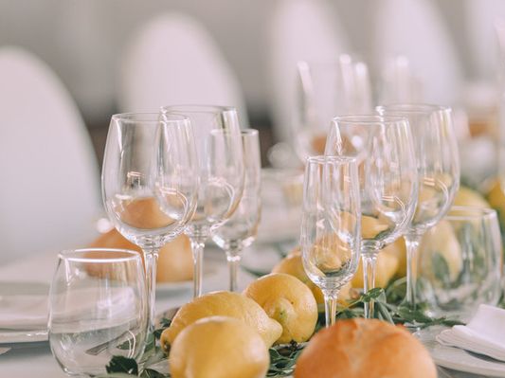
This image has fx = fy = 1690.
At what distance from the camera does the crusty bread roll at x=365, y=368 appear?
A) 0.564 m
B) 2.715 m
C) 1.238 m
C
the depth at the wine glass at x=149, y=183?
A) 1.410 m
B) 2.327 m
A
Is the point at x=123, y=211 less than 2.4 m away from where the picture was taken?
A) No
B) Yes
B
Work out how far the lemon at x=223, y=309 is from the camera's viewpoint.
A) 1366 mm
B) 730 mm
A
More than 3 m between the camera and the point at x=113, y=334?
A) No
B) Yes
A
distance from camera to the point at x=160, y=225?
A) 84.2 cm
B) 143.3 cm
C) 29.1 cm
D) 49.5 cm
B
